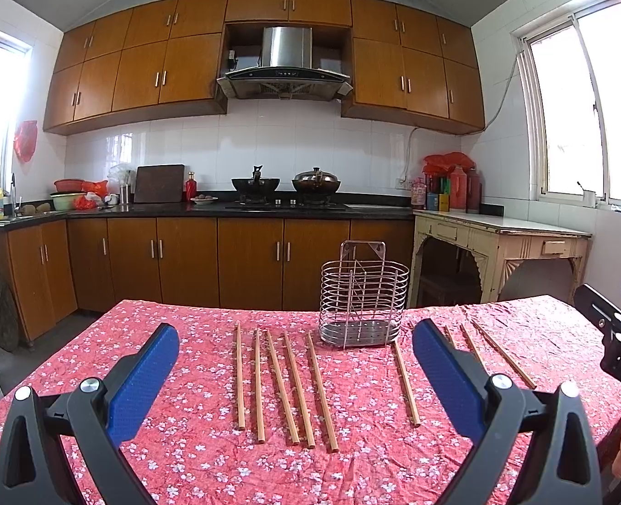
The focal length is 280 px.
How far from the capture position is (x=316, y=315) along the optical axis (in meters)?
0.571

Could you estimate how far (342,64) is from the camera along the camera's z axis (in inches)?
72.09

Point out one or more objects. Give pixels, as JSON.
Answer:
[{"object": "red flowered tablecloth", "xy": [251, 485]}, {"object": "wire utensil holder", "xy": [363, 307]}]

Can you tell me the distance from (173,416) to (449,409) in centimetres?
30.2

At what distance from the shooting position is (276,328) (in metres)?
0.505

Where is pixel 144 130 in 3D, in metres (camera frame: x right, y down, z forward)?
(-1.325, -0.972, 1.824)

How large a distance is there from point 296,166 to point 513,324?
1804mm

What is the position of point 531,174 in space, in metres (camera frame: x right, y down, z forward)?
(1.442, -0.484, 1.364)

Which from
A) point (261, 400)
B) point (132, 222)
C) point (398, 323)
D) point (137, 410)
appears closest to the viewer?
point (137, 410)

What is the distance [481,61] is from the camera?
1.576 m

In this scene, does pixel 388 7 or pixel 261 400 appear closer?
pixel 261 400

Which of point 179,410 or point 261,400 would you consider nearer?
point 179,410

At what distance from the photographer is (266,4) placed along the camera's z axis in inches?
54.71

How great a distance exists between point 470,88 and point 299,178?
5.126ft

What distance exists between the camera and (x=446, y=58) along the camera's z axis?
1.602 m

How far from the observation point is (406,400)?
0.315 meters

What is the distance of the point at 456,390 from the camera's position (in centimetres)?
7.4

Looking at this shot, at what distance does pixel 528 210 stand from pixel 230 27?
2.373m
